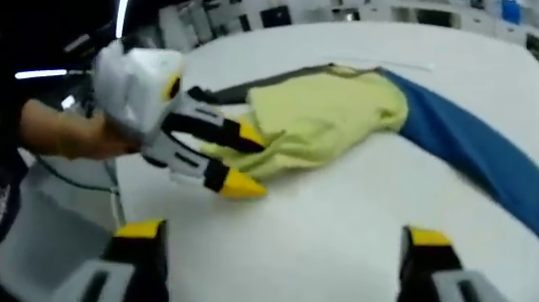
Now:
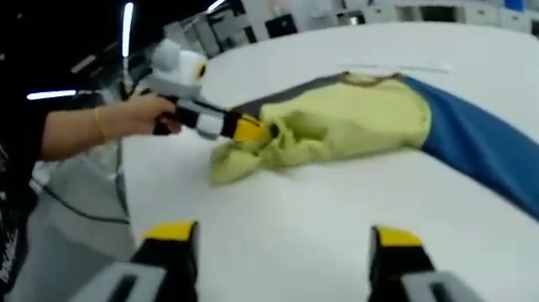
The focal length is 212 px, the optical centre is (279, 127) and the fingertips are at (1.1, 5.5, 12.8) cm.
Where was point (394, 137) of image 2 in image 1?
[373, 126]
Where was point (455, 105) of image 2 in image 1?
[431, 100]
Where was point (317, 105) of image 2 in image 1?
[300, 93]
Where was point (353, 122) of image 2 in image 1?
[335, 111]
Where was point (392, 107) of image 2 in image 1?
[372, 98]
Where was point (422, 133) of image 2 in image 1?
[399, 122]
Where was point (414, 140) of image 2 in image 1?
[392, 129]
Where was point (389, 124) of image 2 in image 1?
[368, 114]
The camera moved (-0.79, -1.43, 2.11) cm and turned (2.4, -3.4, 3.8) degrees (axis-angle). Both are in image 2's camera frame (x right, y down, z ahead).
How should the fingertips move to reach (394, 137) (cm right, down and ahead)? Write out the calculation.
In image 1: (373, 126)
Lens distortion: too large to triangulate
Depth by eye ≈ 20.5 cm
Right of the camera ≈ 12.4 cm
Down from the camera ≈ 1.1 cm
Offset = (right, down, depth) − fingertips = (12.4, 1.1, 20.5) − (1.1, 5.5, 12.8) = (11.3, -4.4, 7.7) cm
Between the fingers? no
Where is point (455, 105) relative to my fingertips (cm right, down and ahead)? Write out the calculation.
In image 1: (431, 100)
Lens distortion: too large to triangulate
Depth by eye ≈ 22.3 cm
Right of the camera ≈ 24.9 cm
Down from the camera ≈ -3.1 cm
Offset = (right, down, depth) − fingertips = (24.9, -3.1, 22.3) − (1.1, 5.5, 12.8) = (23.8, -8.6, 9.5) cm
Between the fingers? no
